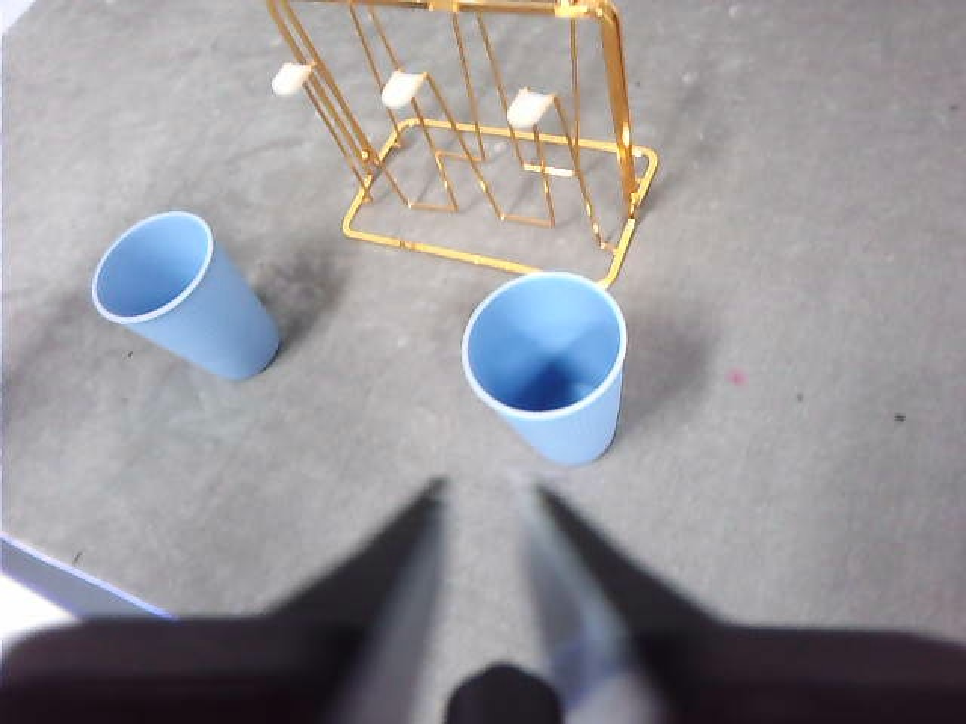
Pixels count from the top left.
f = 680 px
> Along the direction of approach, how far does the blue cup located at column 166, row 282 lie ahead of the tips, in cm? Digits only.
35.0
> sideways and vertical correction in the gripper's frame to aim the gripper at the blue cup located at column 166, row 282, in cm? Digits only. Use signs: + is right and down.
(-22.8, 5.0)
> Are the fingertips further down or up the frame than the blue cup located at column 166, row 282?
down
